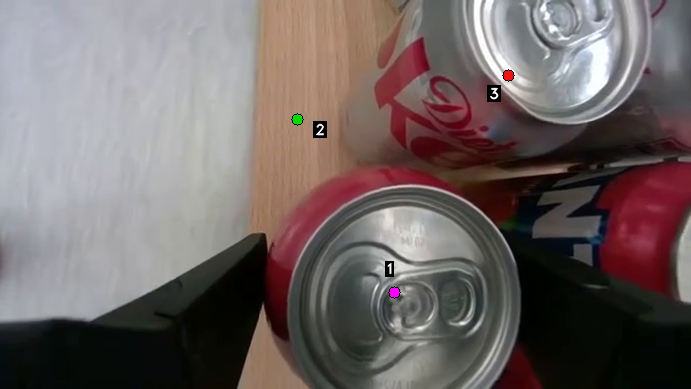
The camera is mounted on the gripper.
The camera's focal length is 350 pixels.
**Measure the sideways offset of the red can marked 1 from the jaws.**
Right 1 mm.

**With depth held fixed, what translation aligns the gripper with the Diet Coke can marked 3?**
Right 33 mm, then up 53 mm.

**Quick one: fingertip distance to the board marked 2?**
119 mm.

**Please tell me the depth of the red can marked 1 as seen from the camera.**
83 mm.

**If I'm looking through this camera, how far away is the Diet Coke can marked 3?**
93 mm.

